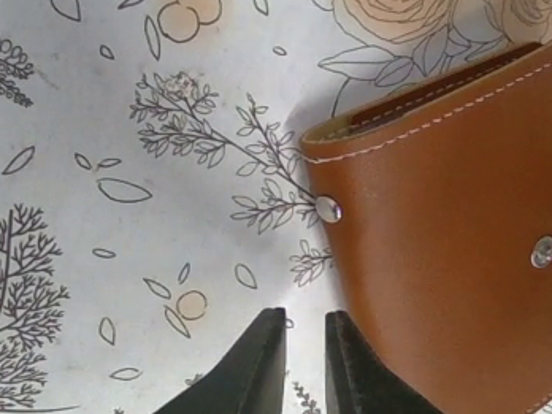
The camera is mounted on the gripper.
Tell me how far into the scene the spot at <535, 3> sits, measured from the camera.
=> Approx. 0.170 metres.
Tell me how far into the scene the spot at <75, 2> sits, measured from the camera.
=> Approx. 0.128 metres.
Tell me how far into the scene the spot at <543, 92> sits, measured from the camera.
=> Approx. 0.156 metres.
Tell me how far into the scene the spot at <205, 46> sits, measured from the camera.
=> Approx. 0.140 metres.
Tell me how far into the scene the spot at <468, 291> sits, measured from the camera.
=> Approx. 0.164 metres.
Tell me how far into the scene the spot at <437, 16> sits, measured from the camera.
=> Approx. 0.160 metres.
